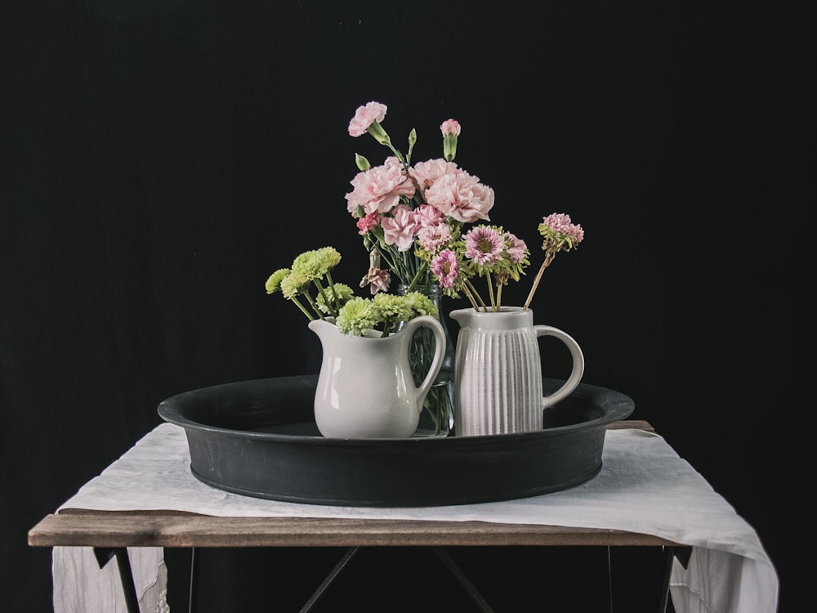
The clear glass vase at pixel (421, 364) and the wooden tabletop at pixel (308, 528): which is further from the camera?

clear glass vase

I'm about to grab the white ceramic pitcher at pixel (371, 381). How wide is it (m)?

0.14

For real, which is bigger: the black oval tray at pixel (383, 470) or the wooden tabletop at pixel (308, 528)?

wooden tabletop

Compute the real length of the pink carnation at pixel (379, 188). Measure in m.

0.07

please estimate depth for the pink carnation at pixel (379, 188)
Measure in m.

1.42

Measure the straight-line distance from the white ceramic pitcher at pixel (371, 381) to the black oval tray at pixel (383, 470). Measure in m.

0.12

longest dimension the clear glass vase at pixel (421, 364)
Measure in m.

0.16

